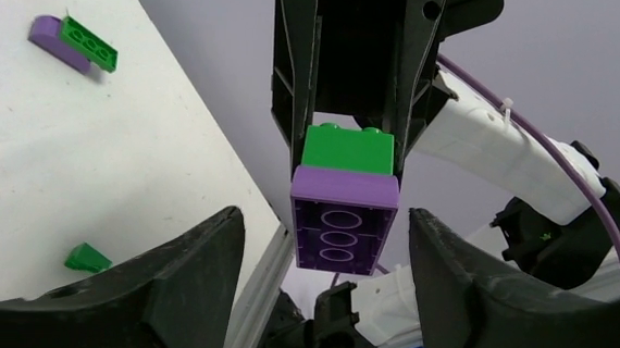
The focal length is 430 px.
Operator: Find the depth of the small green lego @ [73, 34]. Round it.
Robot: I'd say 18 inches.
